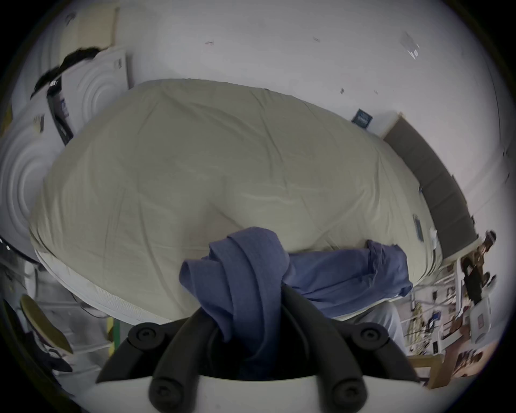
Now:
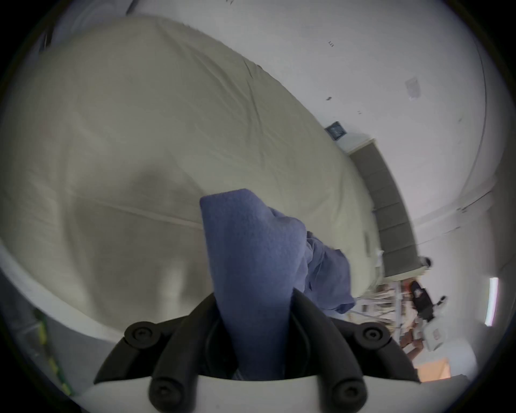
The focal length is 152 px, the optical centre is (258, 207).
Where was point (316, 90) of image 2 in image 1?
[325, 85]
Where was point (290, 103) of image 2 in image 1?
[301, 110]
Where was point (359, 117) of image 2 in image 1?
[376, 96]
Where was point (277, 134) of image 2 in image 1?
[288, 149]
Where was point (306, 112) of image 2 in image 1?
[321, 112]
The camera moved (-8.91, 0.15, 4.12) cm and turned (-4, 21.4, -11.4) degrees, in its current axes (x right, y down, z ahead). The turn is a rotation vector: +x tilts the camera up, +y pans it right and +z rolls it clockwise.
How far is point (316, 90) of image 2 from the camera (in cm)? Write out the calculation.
Same point in image 1: (325, 85)
Lens distortion: too large to triangulate
Estimated depth: about 82.9 cm
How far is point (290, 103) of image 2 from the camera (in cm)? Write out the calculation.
Same point in image 1: (301, 110)
Lens distortion: too large to triangulate
Estimated depth: about 62.0 cm
